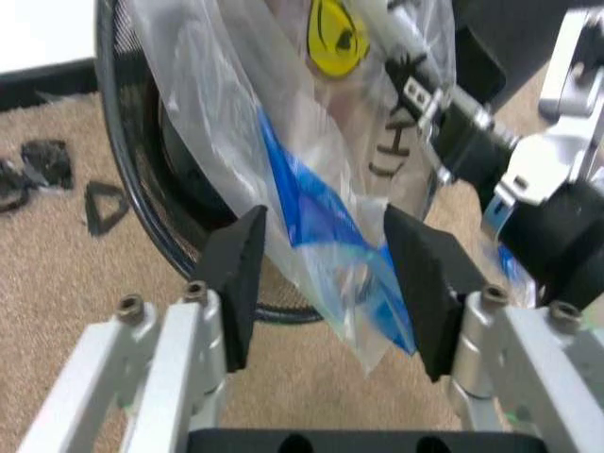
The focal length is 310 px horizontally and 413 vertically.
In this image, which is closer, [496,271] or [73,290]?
[73,290]

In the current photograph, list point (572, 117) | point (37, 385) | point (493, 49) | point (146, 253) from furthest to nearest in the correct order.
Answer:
point (493, 49) → point (146, 253) → point (37, 385) → point (572, 117)

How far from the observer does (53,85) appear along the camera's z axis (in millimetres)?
458

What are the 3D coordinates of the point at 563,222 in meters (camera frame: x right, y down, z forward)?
(0.144, -0.003, 0.167)

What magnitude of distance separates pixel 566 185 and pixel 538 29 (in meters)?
0.593

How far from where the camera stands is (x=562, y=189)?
172 mm

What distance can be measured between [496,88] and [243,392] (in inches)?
27.37

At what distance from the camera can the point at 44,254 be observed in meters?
0.418

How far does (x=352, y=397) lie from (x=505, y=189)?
378 mm

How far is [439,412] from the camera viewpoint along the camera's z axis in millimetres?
533

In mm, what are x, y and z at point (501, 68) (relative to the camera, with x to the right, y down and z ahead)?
(426, -257, 646)

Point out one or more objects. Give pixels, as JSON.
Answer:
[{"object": "bag", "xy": [321, 198]}]

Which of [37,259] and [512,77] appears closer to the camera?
[37,259]

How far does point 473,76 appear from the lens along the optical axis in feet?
2.251

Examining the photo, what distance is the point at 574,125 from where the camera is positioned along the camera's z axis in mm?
175

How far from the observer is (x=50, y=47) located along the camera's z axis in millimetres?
423

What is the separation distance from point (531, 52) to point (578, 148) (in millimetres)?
596

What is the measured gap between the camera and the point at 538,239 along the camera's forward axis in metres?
0.175
